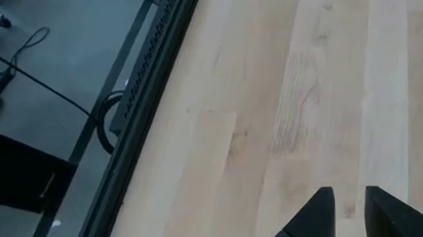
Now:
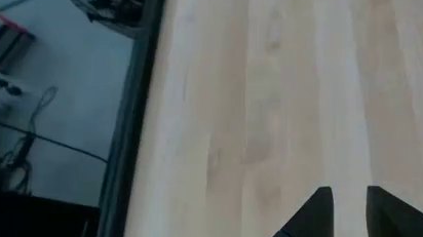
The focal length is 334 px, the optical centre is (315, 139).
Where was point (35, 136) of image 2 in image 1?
[16, 74]
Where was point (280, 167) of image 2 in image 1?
[310, 163]
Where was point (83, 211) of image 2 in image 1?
[55, 165]
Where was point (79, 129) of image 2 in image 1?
[66, 78]
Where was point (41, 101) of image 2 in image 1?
[30, 39]
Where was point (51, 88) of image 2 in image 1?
[44, 29]
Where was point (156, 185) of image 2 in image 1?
[169, 153]
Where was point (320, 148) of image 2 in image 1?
[356, 152]
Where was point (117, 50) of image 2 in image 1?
[125, 7]
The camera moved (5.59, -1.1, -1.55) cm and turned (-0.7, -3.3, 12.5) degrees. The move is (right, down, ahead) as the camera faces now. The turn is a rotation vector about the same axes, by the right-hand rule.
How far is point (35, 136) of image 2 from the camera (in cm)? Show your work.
Match in image 1: (16, 74)
Lens distortion: too large to triangulate
Depth by eye ≈ 217.2 cm
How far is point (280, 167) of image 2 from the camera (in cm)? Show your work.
Match in image 1: (310, 163)
Lens distortion: small
With the camera's turn undone = (310, 163) rotated by (0.7, 3.3, -12.5) degrees = (334, 157)
Shift in x = 334 − 280 = 54 px
Pixels from centre = 334 − 315 = 19 px
Depth = (focal length × move right − pixels from centre × move ahead) ÷ shift = (334 × 5.59 − 19 × (-1.55)) ÷ 54 = (1867.06 − (-29.45)) ÷ 54 = 1896.51 ÷ 54 = 35.1 cm
